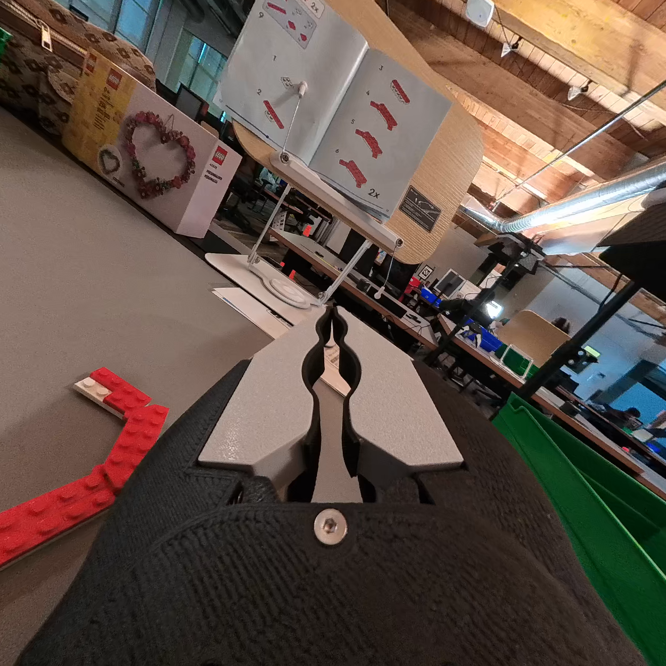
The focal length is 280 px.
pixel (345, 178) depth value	36 cm
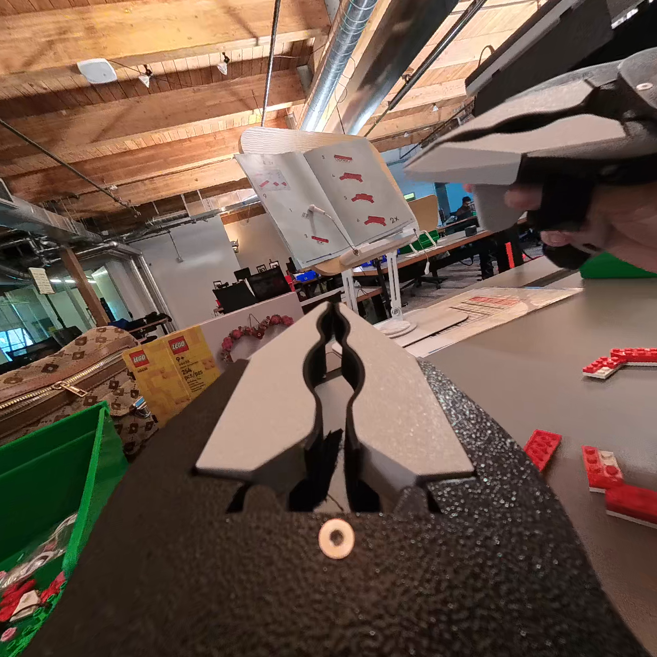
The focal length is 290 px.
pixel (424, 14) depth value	266 cm
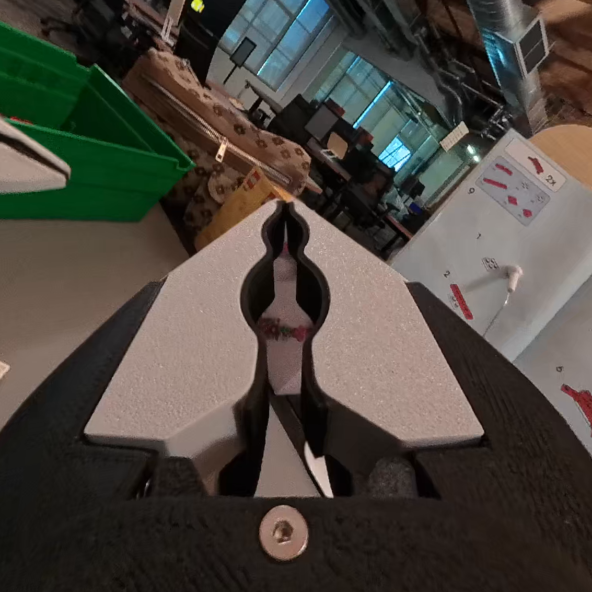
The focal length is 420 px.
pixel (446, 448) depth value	7 cm
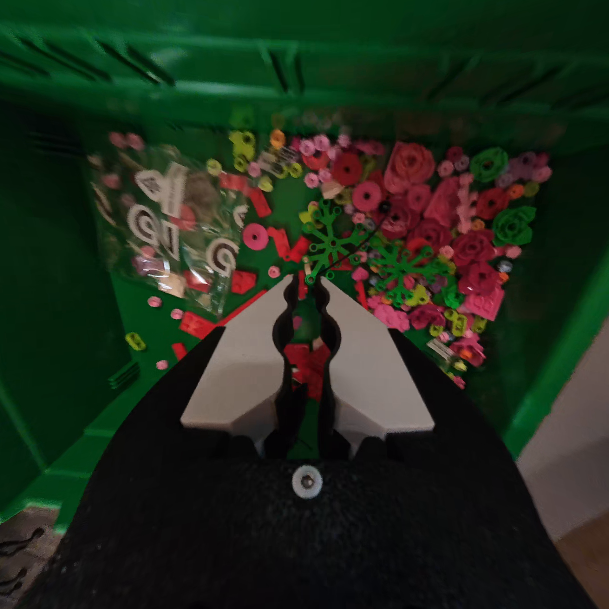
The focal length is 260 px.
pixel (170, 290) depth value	18 cm
